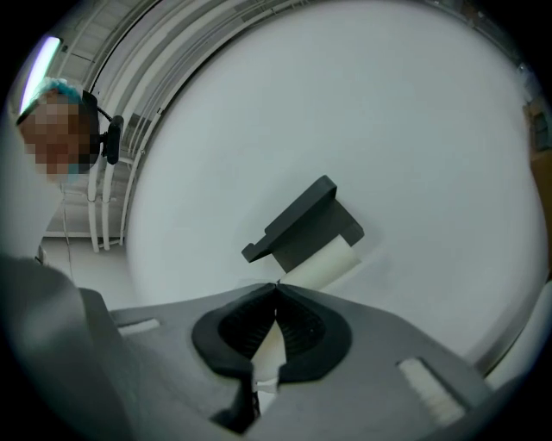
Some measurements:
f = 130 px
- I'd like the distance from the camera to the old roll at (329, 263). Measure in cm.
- Its depth is about 15.9 cm.
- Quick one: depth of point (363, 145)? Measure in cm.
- 22.3 cm.
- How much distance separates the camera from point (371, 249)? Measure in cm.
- Point (371, 249) sits about 21.2 cm away.
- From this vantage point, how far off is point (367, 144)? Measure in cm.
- Somewhere near 22.0 cm.
